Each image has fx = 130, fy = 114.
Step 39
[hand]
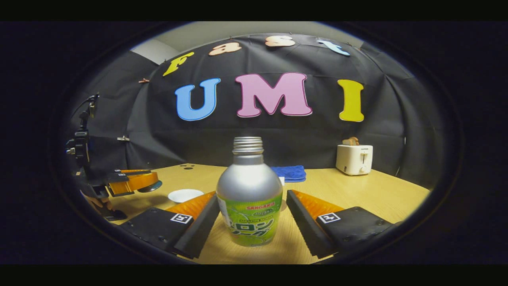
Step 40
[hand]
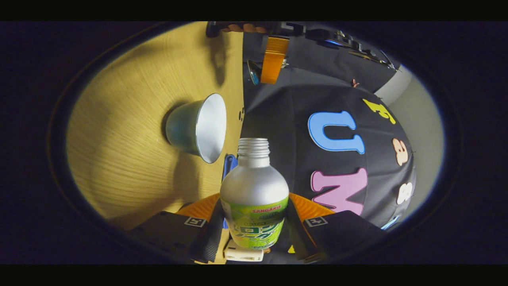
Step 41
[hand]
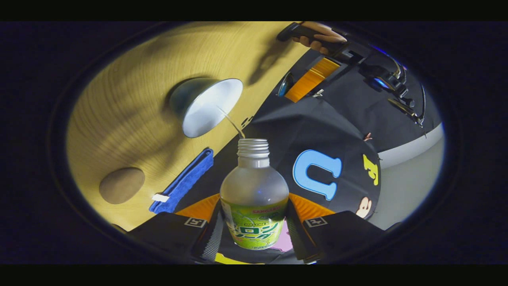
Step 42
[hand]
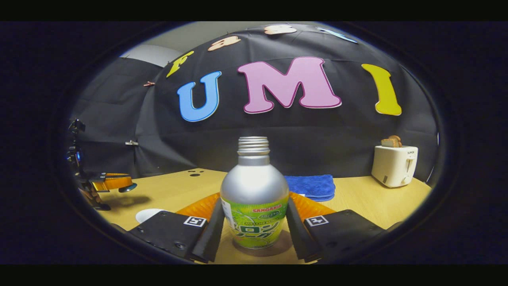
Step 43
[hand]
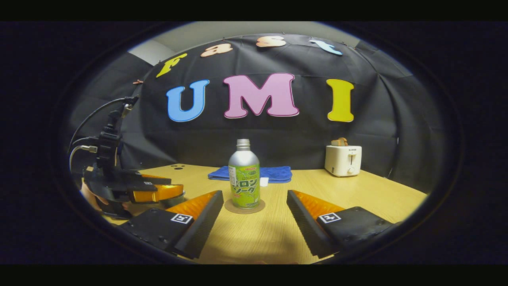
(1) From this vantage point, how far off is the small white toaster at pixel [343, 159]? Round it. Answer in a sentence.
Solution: The distance between the lens and the small white toaster at pixel [343, 159] is 0.38 metres.
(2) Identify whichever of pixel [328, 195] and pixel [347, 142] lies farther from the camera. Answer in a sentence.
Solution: Of pixel [328, 195] and pixel [347, 142], the more distant from the viewpoint is pixel [347, 142].
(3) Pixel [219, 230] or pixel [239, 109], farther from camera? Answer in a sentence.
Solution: In this photo, of pixel [219, 230] and pixel [239, 109], the more distant one is pixel [239, 109].
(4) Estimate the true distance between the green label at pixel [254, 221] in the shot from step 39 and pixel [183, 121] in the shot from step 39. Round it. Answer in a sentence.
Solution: The straight-line distance between the green label at pixel [254, 221] in the shot from step 39 and pixel [183, 121] in the shot from step 39 is 0.73 metres.
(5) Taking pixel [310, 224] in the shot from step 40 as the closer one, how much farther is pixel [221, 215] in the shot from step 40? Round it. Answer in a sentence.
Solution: The depth offset of pixel [221, 215] in the shot from step 40 relative to pixel [310, 224] in the shot from step 40 is 0.03 metres.
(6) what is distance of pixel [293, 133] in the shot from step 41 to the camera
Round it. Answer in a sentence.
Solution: From the look of it, pixel [293, 133] in the shot from step 41 is 0.62 metres from the camera.
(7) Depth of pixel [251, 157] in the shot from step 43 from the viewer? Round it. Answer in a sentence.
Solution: The distance between the lens and pixel [251, 157] in the shot from step 43 is 0.24 metres.
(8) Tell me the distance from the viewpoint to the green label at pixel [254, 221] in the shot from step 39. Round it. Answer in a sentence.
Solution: Measured from the camera, the green label at pixel [254, 221] in the shot from step 39 is 0.10 metres away.
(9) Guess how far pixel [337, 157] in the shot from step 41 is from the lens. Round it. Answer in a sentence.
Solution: In camera coordinates, pixel [337, 157] in the shot from step 41 has a depth of 0.60 metres.
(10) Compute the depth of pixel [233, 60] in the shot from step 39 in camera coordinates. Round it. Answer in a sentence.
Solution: Looking through the camera, pixel [233, 60] in the shot from step 39 is about 0.56 metres away.
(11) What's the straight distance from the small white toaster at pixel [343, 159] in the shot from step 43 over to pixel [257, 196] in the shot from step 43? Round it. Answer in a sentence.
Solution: Pixel [257, 196] in the shot from step 43 lies at a distance from the small white toaster at pixel [343, 159] in the shot from step 43 of about 0.35 metres.
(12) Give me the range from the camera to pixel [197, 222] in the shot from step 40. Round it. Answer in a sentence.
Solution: The scene depth at pixel [197, 222] in the shot from step 40 is 0.07 metres.
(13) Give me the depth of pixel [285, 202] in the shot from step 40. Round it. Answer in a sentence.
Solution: Measured from the camera, pixel [285, 202] in the shot from step 40 is 0.09 metres away.
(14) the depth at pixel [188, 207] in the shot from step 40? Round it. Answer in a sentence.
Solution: Seen from the camera, pixel [188, 207] in the shot from step 40 lies at a depth of 0.09 metres.
